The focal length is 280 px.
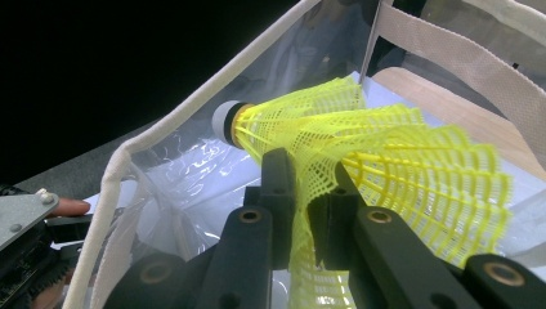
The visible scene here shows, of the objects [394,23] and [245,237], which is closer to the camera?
[245,237]

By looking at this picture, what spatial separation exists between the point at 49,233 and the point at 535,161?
0.509 m

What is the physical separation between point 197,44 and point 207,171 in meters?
0.369

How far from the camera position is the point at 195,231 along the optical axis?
0.974 ft

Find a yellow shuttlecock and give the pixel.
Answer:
(359,148)

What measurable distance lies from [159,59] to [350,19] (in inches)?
17.81

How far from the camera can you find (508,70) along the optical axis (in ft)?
0.562

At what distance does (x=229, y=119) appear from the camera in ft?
0.592

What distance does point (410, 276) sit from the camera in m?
0.053

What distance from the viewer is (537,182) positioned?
30.5 centimetres

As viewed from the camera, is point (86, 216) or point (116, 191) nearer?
point (116, 191)

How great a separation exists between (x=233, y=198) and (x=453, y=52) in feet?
0.814

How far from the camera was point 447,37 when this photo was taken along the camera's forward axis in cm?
20.2

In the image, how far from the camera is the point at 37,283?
0.182 meters

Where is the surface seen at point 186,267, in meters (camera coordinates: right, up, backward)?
(-0.019, -0.025, -0.062)

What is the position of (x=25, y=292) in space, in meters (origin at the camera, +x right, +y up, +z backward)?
(-0.157, -0.088, -0.177)

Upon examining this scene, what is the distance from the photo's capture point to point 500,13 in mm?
158

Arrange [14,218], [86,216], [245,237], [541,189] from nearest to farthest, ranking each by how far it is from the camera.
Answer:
[245,237], [14,218], [86,216], [541,189]
